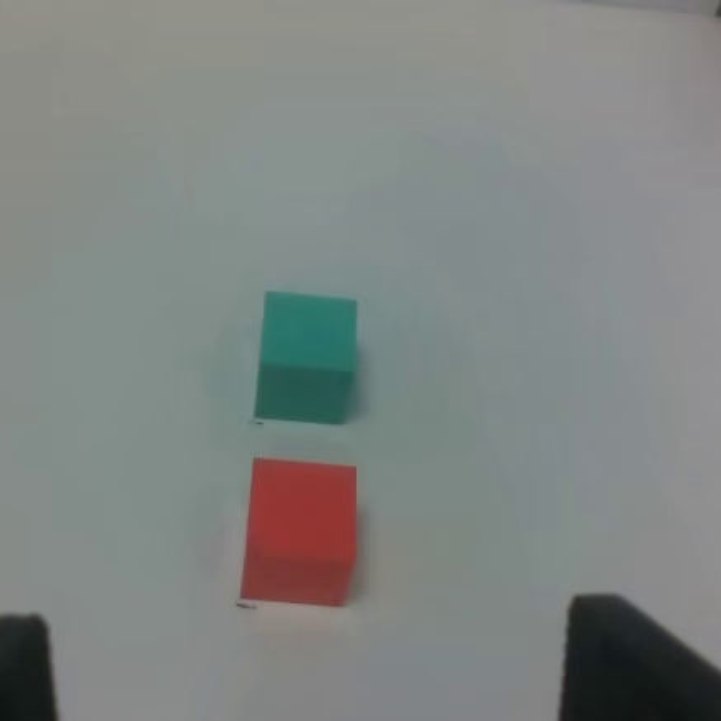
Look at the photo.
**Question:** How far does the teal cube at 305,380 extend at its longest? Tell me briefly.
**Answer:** Somewhere around 0.055 m.

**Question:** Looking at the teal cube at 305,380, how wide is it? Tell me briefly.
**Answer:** Best guess: 0.039 m.

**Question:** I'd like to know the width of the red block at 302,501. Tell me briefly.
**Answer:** Maybe 0.040 m.

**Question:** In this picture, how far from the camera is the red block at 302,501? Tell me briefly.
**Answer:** Roughly 0.373 m.

